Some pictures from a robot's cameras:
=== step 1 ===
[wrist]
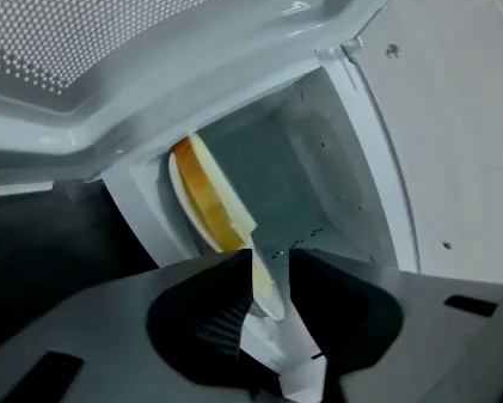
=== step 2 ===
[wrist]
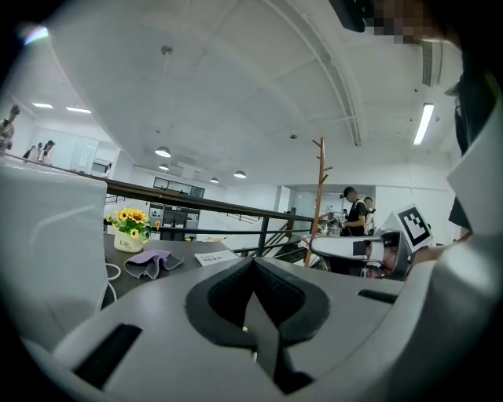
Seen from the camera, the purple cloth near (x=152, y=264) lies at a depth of 28.3 centimetres.
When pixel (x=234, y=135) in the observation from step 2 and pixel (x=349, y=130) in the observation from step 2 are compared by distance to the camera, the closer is pixel (x=349, y=130) in the observation from step 2.
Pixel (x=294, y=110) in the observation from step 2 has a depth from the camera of 243.8 centimetres.
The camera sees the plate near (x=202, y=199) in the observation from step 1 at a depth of 15.7 centimetres.
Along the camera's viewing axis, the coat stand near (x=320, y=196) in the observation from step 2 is 83.2 centimetres out.
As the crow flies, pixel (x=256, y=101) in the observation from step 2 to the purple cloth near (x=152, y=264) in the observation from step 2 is 332.8 centimetres.
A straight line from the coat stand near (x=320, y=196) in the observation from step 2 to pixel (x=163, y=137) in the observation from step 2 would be 513.8 centimetres long.
